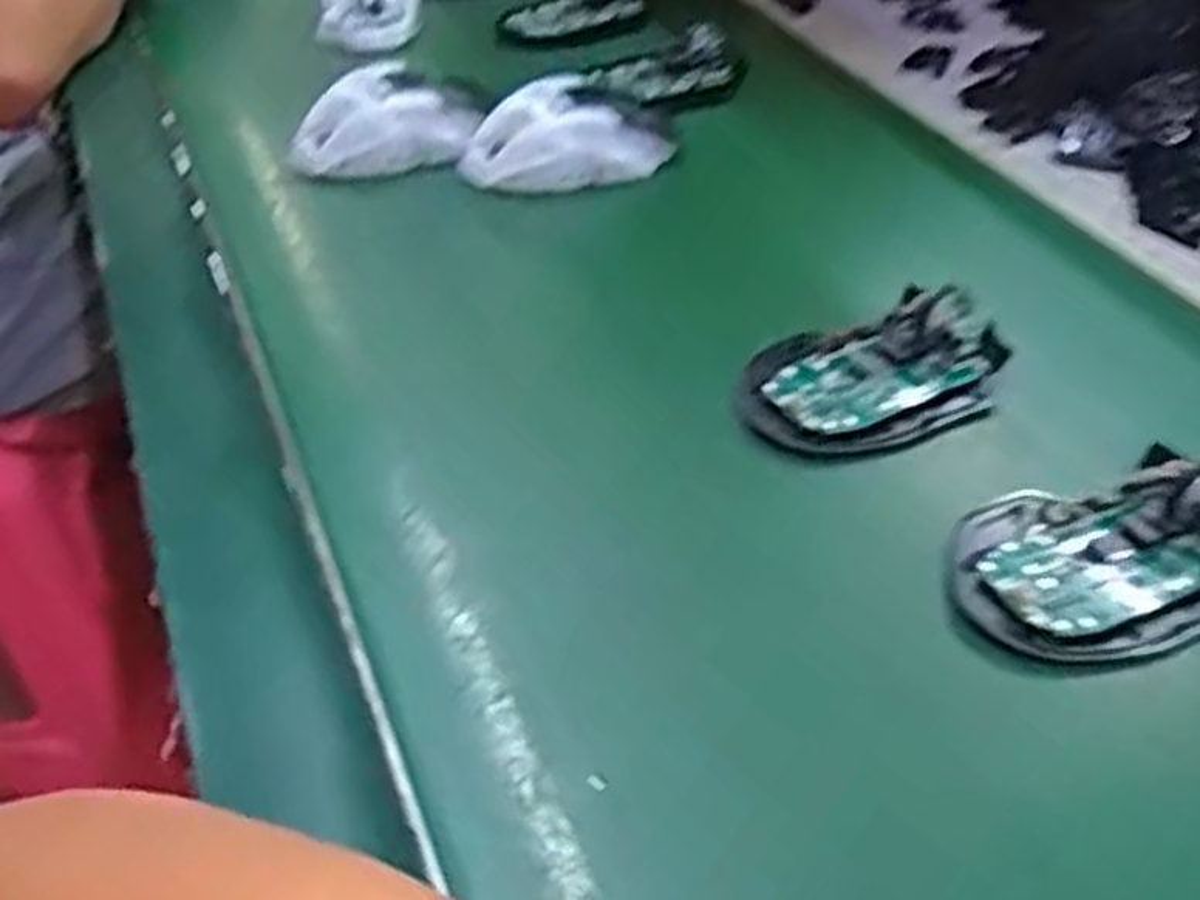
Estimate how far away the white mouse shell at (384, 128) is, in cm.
61.4
